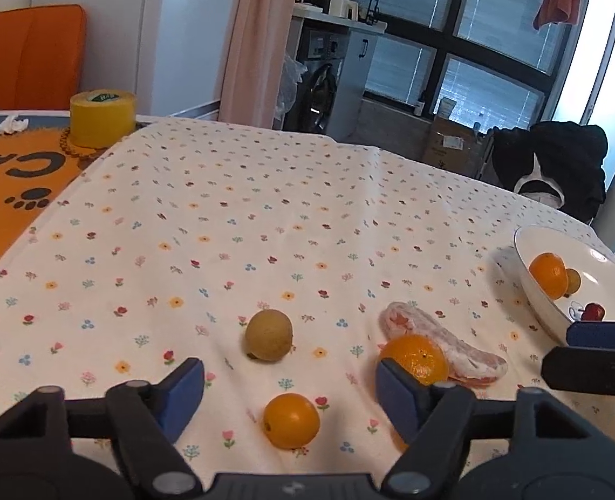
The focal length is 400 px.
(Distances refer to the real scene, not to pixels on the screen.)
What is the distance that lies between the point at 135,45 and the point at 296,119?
39.97 inches

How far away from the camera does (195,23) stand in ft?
2.88

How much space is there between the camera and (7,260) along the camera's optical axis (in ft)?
0.69

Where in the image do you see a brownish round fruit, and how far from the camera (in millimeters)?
(268, 335), 202 millimeters

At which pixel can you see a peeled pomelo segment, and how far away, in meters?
(453, 353), 0.217 meters

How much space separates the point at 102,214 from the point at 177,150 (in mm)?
151

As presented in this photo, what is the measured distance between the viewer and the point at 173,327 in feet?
0.66

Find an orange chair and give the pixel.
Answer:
(27,56)

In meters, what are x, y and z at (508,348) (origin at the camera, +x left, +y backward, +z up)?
(-0.149, -0.262, -0.070)

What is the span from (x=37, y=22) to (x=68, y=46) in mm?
162

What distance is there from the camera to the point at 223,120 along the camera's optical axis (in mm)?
1182

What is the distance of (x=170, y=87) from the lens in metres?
0.91

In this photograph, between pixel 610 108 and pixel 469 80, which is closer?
pixel 610 108

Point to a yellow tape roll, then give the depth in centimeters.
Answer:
[102,118], 37.8 centimeters

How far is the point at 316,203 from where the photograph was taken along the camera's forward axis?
37.4 centimetres

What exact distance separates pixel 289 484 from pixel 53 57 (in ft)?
3.40

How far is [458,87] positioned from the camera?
8.299 feet

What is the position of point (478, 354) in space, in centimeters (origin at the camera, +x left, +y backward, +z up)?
(-10.6, -22.5, -6.3)

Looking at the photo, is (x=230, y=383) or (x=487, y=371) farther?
(x=487, y=371)

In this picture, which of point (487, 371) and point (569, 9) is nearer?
point (487, 371)

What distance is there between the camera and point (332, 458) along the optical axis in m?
0.17
